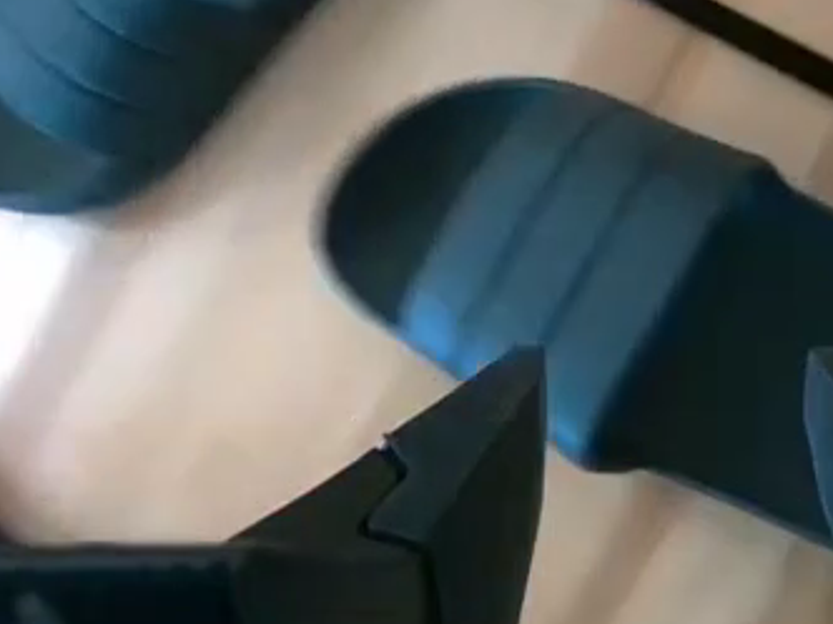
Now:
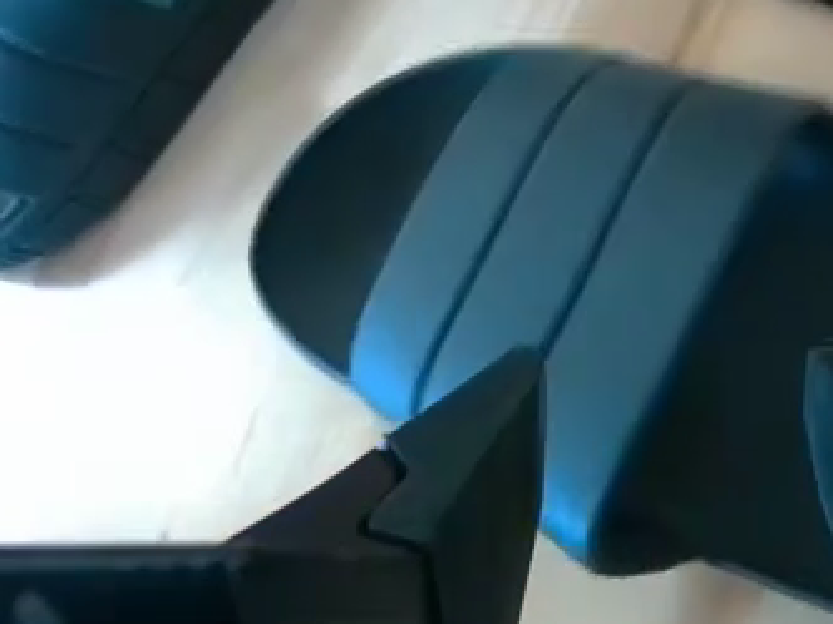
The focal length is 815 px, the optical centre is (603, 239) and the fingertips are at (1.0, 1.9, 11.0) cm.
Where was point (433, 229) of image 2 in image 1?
[473, 226]
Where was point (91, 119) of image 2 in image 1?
[168, 97]
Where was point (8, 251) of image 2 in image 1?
[85, 198]
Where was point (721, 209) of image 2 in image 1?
[689, 230]
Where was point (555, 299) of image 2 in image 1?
[561, 290]
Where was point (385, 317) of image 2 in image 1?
[432, 284]
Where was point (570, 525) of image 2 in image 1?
[570, 437]
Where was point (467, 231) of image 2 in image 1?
[502, 235]
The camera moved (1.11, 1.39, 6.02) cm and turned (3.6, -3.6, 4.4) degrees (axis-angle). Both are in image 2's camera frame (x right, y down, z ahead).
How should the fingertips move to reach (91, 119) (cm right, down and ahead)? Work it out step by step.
Same point in image 1: (168, 97)
Lens distortion: small
Corrected for the turn = (168, 97) rotated by (-3.6, 3.6, -4.4) degrees = (227, 183)
Shift in x = 227 - 91 = 136 px
Pixels from centre = 227 - 603 = -376 px
Depth = (focal length * move right - pixels from centre * move ahead) / shift = (815 * 1.11 - (-376) * 6.02) / 136 = (904.65 - (-2263.52)) / 136 = 3168.17 / 136 = 23.3 cm
Right of the camera ≈ -14.9 cm
Down from the camera ≈ -3.5 cm
From the fingertips = (right, down, depth) - fingertips = (-14.9, -3.5, 23.3) - (1.0, 1.9, 11.0) = (-15.9, -5.4, 12.3) cm
Is that point where the fingertips would close? no
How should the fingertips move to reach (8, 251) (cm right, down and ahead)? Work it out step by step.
Same point in image 1: (85, 198)
Lens distortion: small
Corrected for the turn = (85, 198) rotated by (-3.6, 3.6, -4.4) degrees = (154, 286)
Shift in x = 154 - 8 = 146 px
Pixels from centre = 154 - 603 = -449 px
Depth = (focal length * move right - pixels from centre * move ahead) / shift = (815 * 1.11 - (-449) * 6.02) / 146 = (904.65 - (-2702.98)) / 146 = 3607.63 / 146 = 24.7 cm
Right of the camera ≈ -18.3 cm
Down from the camera ≈ 0.4 cm
From the fingertips = (right, down, depth) - fingertips = (-18.3, 0.4, 24.7) - (1.0, 1.9, 11.0) = (-19.3, -1.5, 13.7) cm
Is that point where the fingertips would close? no
